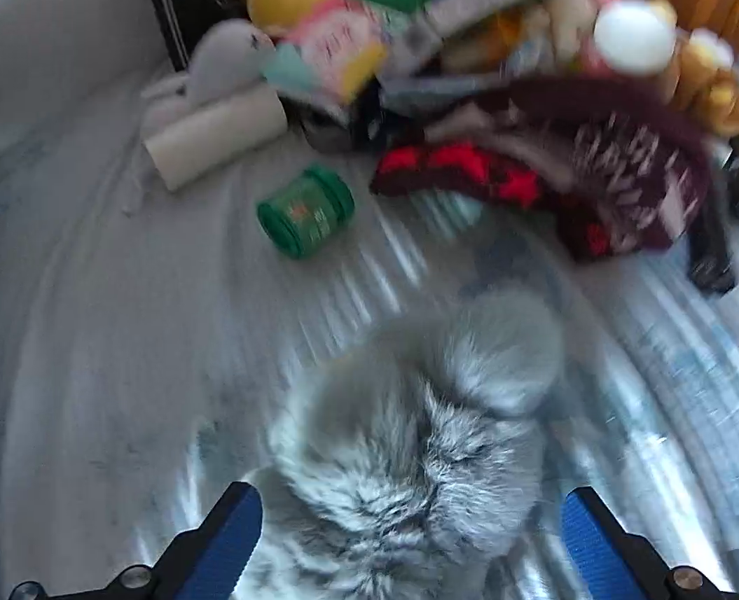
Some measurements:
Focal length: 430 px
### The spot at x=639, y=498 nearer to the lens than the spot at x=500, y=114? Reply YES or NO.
YES

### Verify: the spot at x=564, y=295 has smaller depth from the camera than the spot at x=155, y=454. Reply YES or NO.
NO

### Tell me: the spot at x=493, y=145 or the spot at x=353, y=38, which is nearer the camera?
the spot at x=493, y=145

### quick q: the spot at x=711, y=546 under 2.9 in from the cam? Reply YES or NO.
NO

